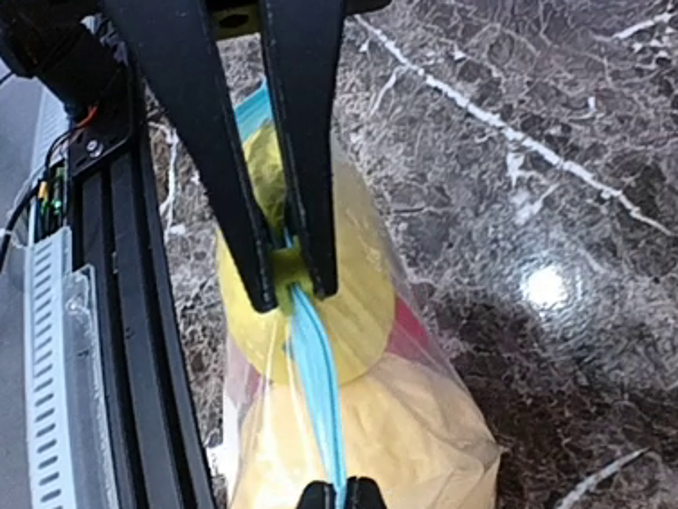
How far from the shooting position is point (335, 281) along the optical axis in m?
0.122

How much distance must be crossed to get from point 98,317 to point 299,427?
0.282m

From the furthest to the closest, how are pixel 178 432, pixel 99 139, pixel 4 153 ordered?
pixel 4 153, pixel 99 139, pixel 178 432

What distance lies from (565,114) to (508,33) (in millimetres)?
78

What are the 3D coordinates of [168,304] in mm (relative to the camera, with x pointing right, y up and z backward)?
(-100, -30, -352)

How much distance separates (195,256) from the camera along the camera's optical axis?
363 millimetres

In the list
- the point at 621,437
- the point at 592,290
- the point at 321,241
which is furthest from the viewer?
the point at 592,290

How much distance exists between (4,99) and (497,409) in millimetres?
643

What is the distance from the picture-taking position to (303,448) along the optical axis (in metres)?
0.126

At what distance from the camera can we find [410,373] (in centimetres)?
14.5

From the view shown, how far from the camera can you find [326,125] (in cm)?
11.2

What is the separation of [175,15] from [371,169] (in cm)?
24.4

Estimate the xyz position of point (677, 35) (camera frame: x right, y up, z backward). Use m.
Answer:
(0.190, 0.119, -0.294)

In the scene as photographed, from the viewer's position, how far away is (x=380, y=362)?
14.3 cm

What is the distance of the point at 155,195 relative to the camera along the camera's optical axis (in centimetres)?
41.1

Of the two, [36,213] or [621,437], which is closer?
[621,437]

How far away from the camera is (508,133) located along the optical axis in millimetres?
311

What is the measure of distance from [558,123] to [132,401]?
0.912 feet

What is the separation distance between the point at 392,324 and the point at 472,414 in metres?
0.030

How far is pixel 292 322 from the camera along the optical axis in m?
0.126

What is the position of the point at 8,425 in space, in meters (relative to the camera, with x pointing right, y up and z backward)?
(-0.216, -0.117, -0.358)

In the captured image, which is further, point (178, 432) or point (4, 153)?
point (4, 153)

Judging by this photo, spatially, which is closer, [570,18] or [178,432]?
[178,432]
